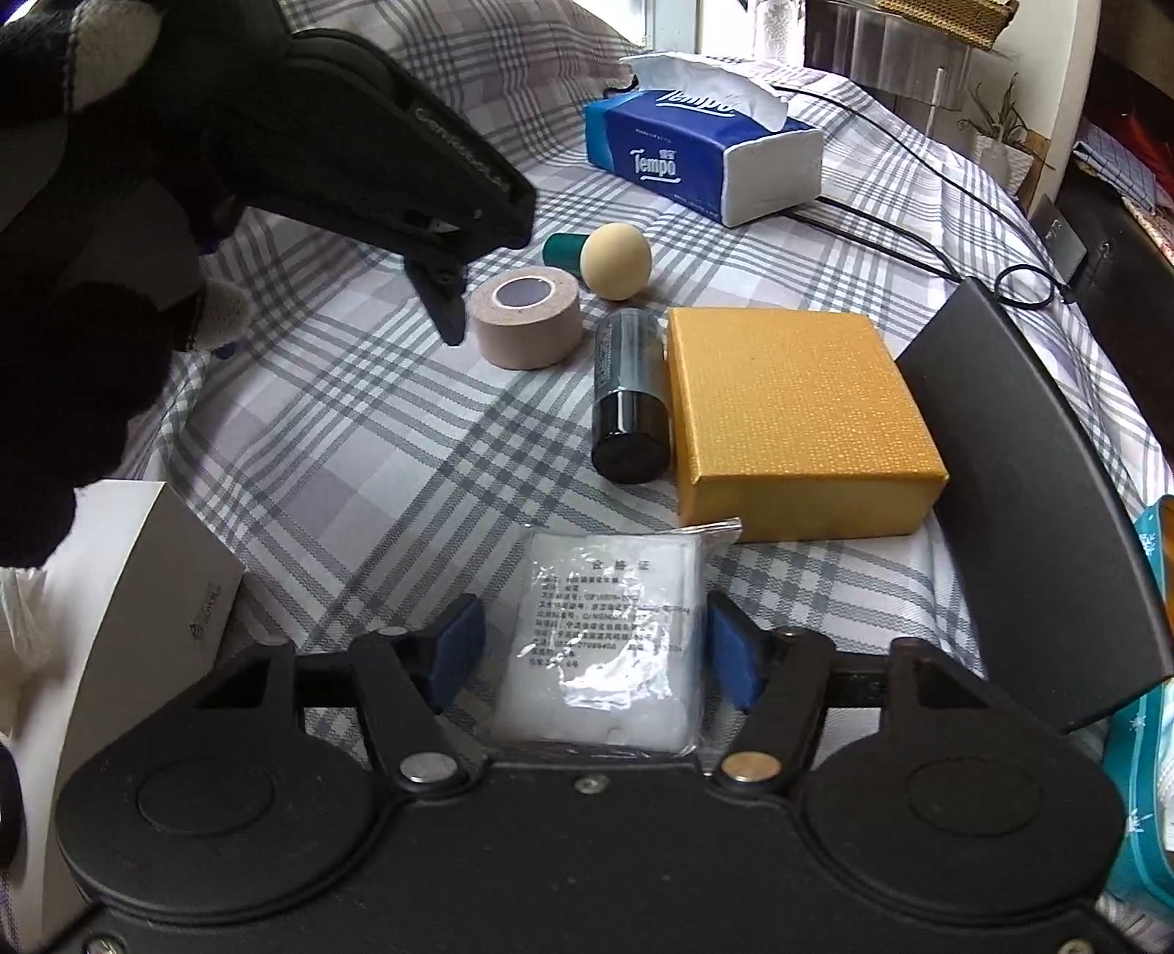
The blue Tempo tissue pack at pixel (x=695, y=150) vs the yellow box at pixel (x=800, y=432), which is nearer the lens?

the yellow box

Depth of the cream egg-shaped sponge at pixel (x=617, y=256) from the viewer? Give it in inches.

9.6 inches

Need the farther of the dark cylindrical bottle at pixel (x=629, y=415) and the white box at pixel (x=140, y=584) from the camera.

the dark cylindrical bottle

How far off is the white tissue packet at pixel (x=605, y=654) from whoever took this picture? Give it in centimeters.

11.9 centimeters

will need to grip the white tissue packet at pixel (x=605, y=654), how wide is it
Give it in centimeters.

4.3 centimeters

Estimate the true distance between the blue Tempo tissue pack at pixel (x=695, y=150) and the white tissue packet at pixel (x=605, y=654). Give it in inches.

12.1 inches

